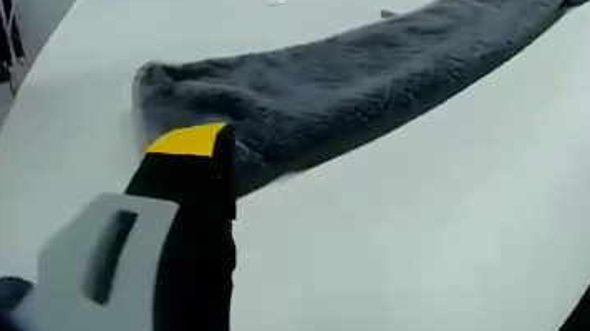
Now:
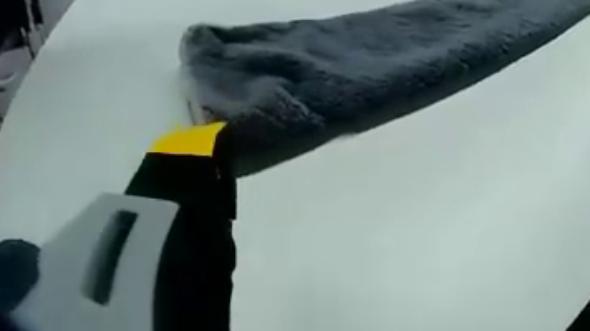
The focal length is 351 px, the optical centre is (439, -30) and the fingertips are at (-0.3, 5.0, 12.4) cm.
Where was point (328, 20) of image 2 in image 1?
[277, 52]
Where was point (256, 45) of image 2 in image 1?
[204, 82]
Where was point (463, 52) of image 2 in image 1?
[408, 81]
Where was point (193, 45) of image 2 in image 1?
[146, 85]
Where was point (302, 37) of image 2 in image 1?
[249, 72]
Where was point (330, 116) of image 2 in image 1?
[271, 155]
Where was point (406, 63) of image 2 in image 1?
[350, 96]
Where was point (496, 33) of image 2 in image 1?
[445, 58]
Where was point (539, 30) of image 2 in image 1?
[493, 51]
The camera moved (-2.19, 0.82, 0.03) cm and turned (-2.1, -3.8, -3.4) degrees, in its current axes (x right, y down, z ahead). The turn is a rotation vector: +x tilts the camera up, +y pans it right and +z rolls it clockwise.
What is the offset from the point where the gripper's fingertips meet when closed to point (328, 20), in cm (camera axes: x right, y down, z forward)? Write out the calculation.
In image 1: (277, 52)
Lens distortion: too large to triangulate
Depth ≈ 32.8 cm
Right of the camera ≈ -10.8 cm
Down from the camera ≈ 4.9 cm
From the fingertips = (right, down, depth) - fingertips = (-10.8, 4.9, 32.8) - (-0.3, 5.0, 12.4) = (-10.5, -0.1, 20.4) cm
If I closed now, would that point be between the fingertips? no
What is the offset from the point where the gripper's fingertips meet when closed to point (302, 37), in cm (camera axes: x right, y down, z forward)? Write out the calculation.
In image 1: (249, 72)
Lens distortion: too large to triangulate
Depth ≈ 29.4 cm
Right of the camera ≈ -12.3 cm
Down from the camera ≈ 6.0 cm
From the fingertips = (right, down, depth) - fingertips = (-12.3, 6.0, 29.4) - (-0.3, 5.0, 12.4) = (-12.0, 1.0, 17.0) cm
If I closed now, would that point be between the fingertips? no
